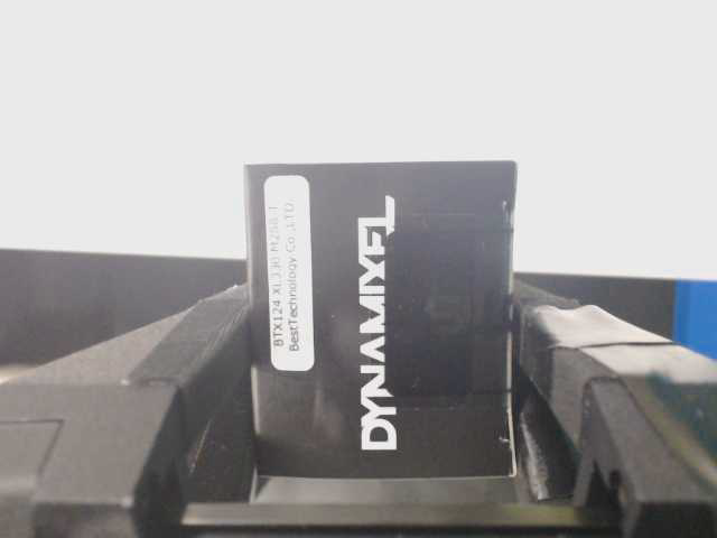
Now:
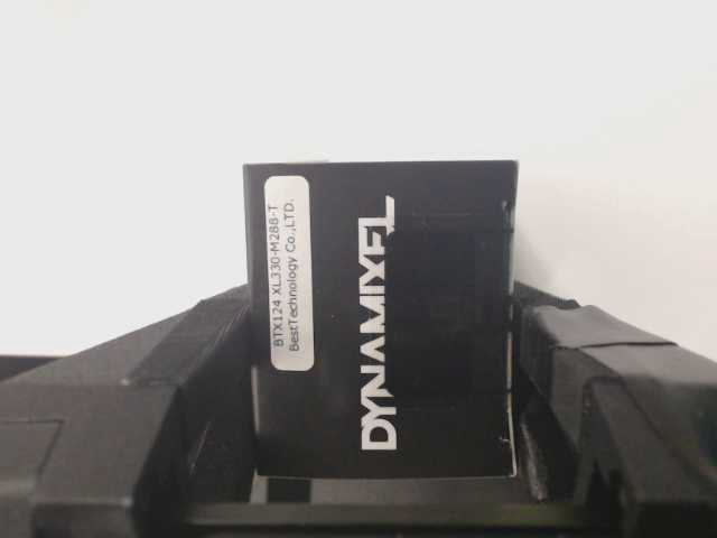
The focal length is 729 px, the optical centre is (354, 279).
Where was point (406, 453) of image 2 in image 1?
moved
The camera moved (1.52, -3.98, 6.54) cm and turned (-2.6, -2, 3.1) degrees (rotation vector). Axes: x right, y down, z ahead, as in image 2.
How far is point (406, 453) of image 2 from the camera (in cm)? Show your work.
Same point in image 1: it moved, so can't triangulate
Depth ≈ 13.9 cm
